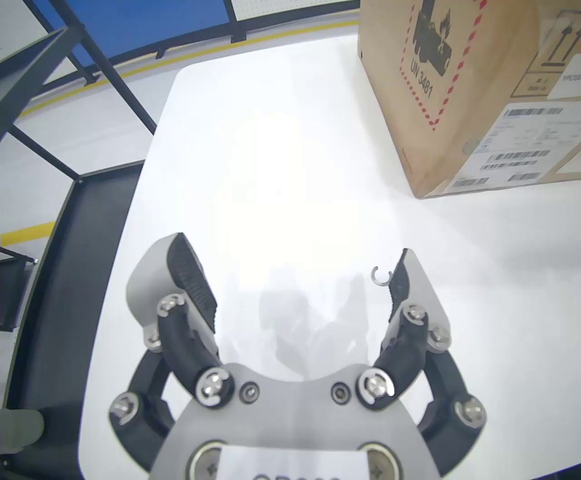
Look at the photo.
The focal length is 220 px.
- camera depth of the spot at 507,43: 95 millimeters
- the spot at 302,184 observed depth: 245 millimeters
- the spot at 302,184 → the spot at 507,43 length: 186 millimeters
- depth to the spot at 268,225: 229 millimeters
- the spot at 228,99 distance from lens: 330 millimeters
